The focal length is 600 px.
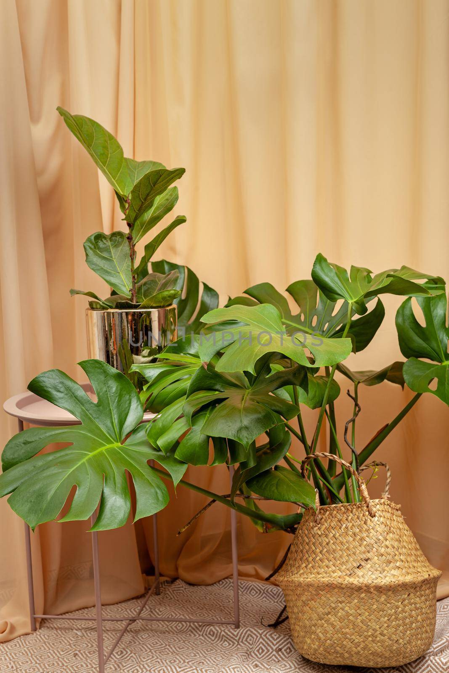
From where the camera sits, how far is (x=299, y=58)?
151 cm

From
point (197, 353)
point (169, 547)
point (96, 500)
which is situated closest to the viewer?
point (96, 500)

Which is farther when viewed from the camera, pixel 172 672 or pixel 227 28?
pixel 227 28

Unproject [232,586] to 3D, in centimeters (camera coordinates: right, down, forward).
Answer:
(2, 70, 167)

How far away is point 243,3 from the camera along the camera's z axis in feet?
5.07

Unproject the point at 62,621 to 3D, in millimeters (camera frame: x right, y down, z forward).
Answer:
(-416, 733, 1535)

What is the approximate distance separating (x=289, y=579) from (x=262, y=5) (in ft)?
4.53

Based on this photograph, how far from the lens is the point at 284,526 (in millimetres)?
1238

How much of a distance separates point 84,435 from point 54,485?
0.48ft

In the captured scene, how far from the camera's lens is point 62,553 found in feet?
5.32

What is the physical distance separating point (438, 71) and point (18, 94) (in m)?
1.02

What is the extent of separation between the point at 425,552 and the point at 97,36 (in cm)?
160

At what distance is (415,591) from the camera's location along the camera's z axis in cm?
112

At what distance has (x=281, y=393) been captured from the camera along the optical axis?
49.3 inches

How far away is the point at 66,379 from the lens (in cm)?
110

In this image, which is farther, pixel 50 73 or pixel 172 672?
pixel 50 73

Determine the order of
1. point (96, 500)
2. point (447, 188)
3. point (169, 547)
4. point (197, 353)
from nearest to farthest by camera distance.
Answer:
point (96, 500) < point (197, 353) < point (447, 188) < point (169, 547)

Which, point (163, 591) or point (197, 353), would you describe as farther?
point (163, 591)

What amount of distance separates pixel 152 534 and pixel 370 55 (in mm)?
1425

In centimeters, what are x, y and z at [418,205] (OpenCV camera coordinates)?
(48, -33, 149)

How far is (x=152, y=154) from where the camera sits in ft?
5.52

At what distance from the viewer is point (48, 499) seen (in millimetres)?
918

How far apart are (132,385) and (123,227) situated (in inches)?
25.9
